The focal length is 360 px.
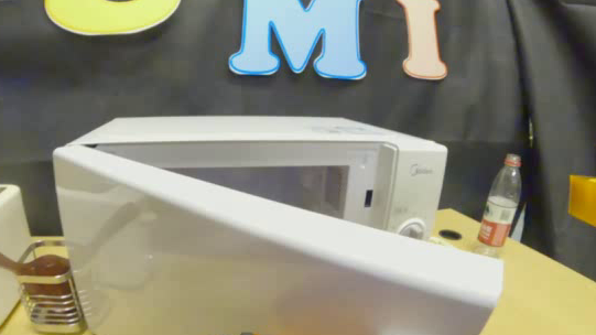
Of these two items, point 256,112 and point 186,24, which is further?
point 256,112

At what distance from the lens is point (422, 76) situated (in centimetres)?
98.1

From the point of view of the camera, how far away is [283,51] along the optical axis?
824 millimetres

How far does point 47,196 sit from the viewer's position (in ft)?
2.028

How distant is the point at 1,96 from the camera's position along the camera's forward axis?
0.523 m

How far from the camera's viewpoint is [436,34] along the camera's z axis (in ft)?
3.209

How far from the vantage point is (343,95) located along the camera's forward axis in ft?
3.023

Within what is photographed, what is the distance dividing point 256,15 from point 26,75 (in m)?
0.541

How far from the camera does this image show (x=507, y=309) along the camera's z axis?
0.474 metres

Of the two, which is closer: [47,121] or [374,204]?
[374,204]

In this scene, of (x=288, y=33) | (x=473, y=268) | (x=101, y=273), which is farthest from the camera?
(x=288, y=33)

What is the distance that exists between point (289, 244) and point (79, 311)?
15.37 inches

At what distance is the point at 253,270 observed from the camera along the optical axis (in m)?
0.153

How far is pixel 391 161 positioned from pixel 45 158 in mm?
667

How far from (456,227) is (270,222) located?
81.9 cm

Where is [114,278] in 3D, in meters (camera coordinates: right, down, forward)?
(-0.146, 0.102, 0.243)

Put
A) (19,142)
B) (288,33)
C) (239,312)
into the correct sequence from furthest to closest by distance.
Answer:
1. (288,33)
2. (19,142)
3. (239,312)

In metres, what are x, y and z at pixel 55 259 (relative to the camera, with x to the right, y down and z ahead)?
(-0.301, 0.131, 0.352)

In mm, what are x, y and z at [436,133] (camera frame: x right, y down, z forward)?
(435, -120, 1035)

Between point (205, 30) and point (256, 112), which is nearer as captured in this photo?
point (205, 30)

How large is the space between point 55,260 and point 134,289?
0.732ft

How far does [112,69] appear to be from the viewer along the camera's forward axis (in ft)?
2.121

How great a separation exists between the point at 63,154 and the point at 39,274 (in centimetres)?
20.9
